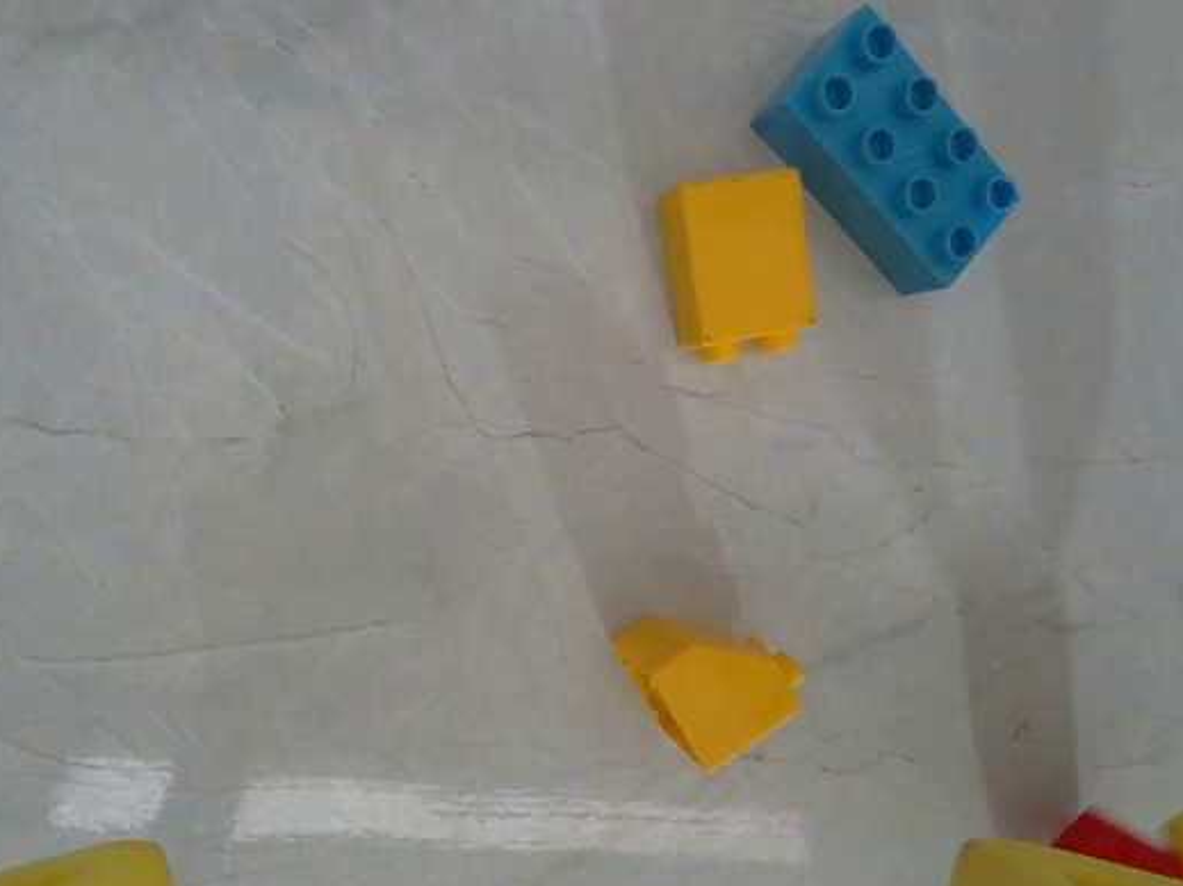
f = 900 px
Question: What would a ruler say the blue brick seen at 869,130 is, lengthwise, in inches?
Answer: The estimated length of the blue brick seen at 869,130 is 2.5 inches.

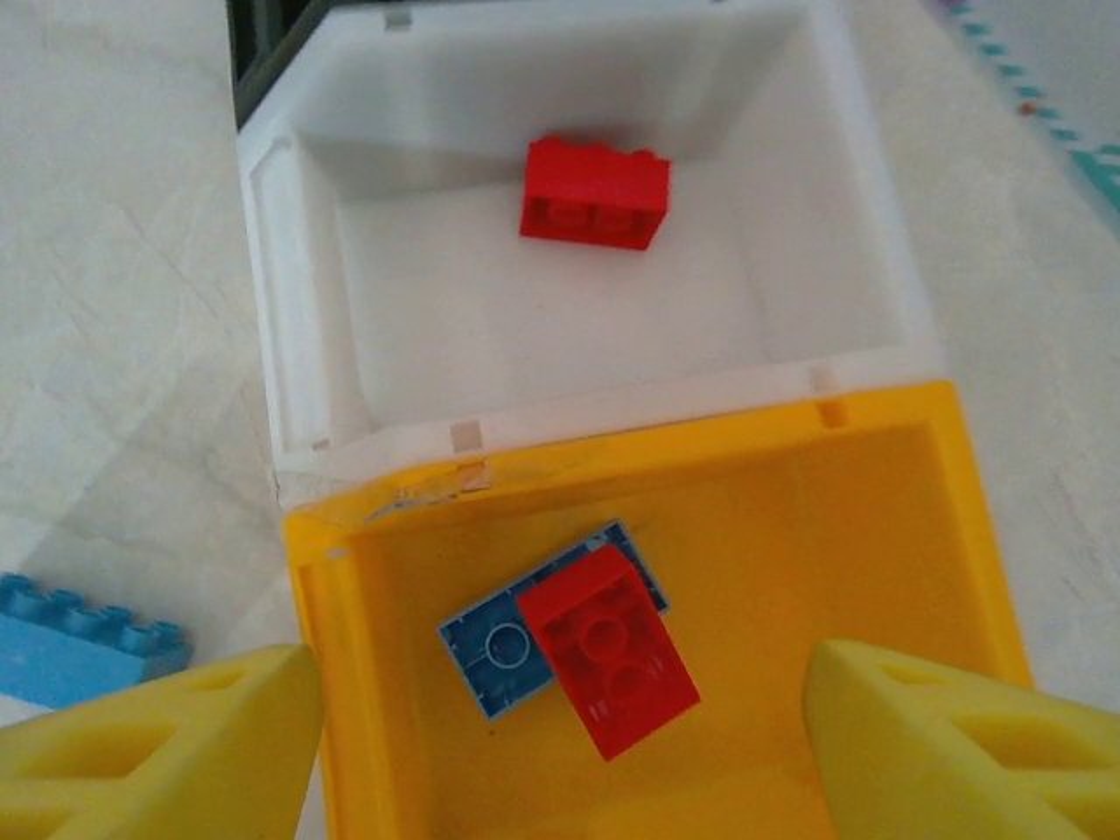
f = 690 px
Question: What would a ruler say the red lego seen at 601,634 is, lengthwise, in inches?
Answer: The estimated length of the red lego seen at 601,634 is 2.0 inches.

